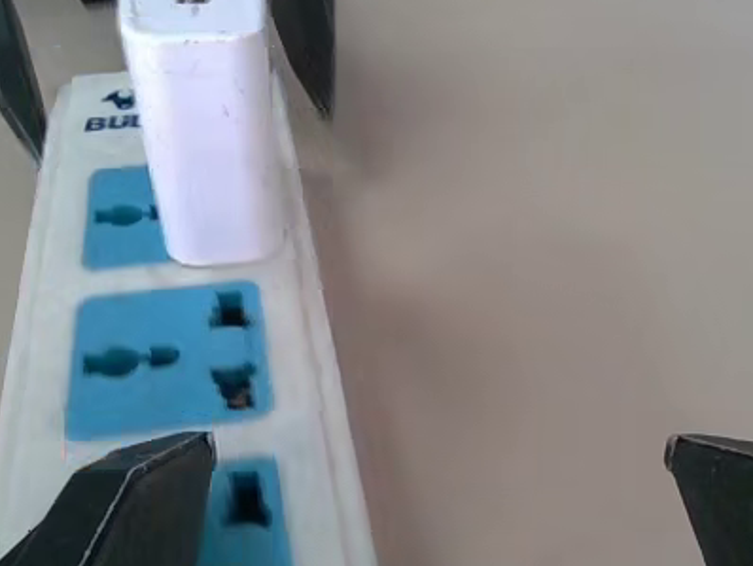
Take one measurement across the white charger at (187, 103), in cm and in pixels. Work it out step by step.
Actual size ≈ 2.2 cm
Edge pixels: (136, 106), (270, 99)
Apparent size = sqrt((270 - 136)^2 + (106 - 99)^2) = 134 px
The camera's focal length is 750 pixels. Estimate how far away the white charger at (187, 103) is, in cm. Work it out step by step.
Distance from the camera = focal length * actual size / apparent size = 750 * 2.2 / 134 = 12.3 cm
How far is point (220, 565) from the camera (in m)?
0.108
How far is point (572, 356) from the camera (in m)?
0.179
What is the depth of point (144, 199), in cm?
15.6
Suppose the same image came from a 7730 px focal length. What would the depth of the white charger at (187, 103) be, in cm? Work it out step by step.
Distance from the camera = focal length * actual size / apparent size = 7730 * 2.2 / 134 = 126.9 cm
